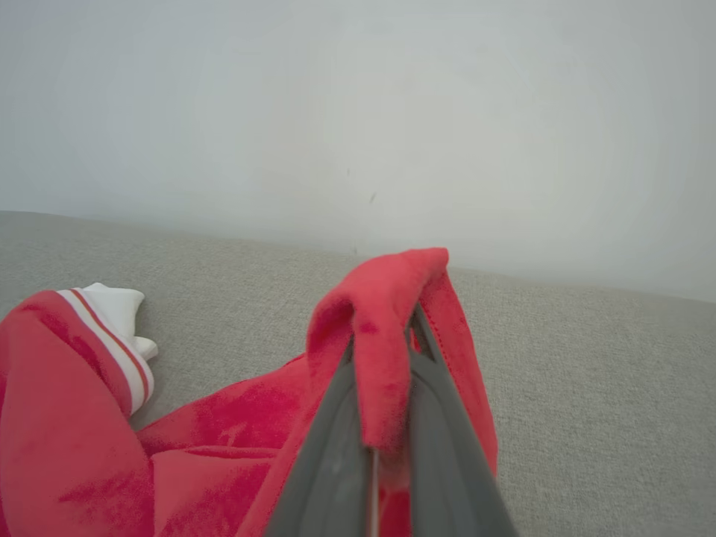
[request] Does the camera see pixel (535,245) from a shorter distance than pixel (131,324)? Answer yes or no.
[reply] no
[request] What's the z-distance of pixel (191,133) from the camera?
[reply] 0.559m
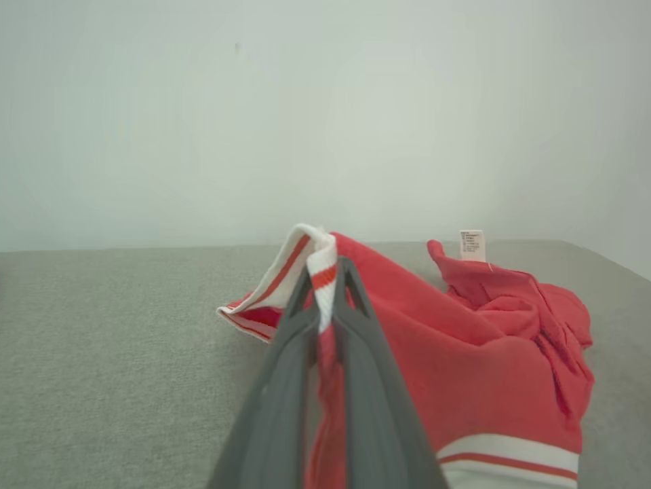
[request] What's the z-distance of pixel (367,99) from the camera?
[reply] 0.578m
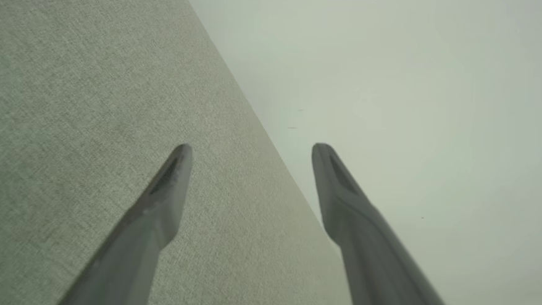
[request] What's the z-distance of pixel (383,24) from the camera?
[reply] 0.559m
